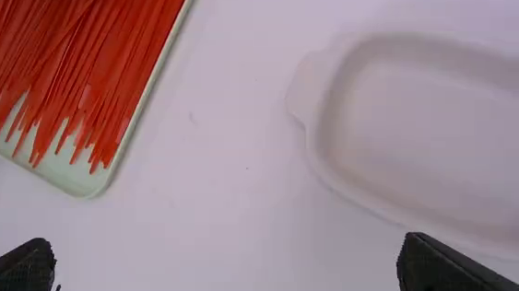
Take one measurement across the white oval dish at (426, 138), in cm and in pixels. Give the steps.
Real span ≈ 14.8 cm
Edges: (402, 31), (402, 224)
Span in pixels = 224 - 31 = 193 px
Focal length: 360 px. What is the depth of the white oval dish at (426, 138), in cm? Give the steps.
Depth = focal length × real span / span in pixels = 360 × 14.8 / 193 = 27.6 cm
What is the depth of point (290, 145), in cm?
32.5
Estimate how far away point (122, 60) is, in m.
0.376
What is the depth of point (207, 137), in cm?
34.7
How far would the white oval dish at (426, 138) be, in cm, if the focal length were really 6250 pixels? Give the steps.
Depth = focal length × real span / span in pixels = 6250 × 14.8 / 193 = 479.3 cm
